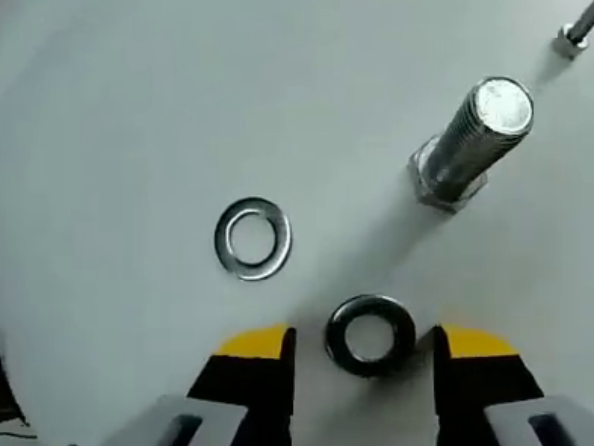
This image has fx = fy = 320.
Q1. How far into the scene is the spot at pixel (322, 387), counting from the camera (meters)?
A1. approx. 0.129 m

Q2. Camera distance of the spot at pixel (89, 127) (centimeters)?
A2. approx. 17.8 cm

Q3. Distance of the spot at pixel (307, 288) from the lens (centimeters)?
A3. approx. 13.5 cm

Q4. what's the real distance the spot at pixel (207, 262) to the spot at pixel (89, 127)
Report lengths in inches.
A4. approx. 5.2 in

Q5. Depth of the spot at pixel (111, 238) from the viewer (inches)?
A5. approx. 6.4 in

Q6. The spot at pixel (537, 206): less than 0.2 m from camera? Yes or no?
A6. yes

